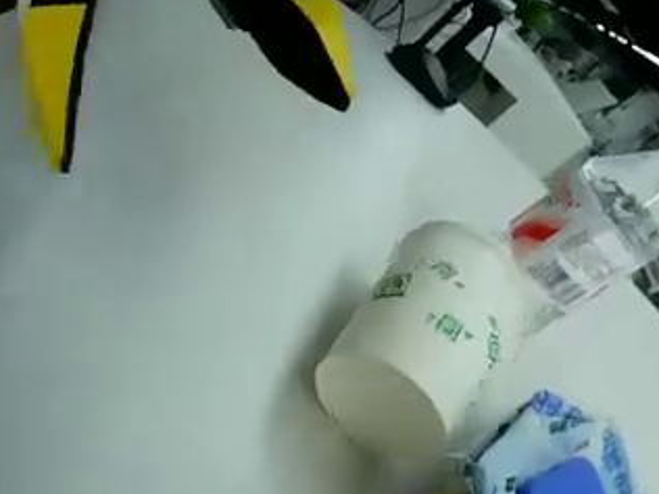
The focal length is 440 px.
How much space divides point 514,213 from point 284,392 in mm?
366

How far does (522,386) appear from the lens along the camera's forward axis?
0.876ft

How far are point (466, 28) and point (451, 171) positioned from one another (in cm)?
47.4

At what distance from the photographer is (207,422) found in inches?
5.82

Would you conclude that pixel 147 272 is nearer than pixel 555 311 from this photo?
Yes

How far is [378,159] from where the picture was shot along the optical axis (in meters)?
0.339

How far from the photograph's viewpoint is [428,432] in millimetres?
144

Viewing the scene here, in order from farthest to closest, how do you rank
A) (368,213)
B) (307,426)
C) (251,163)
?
(368,213) > (251,163) > (307,426)

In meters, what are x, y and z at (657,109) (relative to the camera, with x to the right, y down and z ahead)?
(3.594, -1.769, 3.923)

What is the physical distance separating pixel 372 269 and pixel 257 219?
0.073 meters

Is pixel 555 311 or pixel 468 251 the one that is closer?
pixel 468 251

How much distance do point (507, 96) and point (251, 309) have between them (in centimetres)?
194.7

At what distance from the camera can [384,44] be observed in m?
0.533

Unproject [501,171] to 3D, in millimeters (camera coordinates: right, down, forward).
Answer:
(206, -96, 511)

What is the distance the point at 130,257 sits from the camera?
171 mm

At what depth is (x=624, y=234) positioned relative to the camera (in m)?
0.170

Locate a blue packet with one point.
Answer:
(568, 459)

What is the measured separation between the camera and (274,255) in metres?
0.218
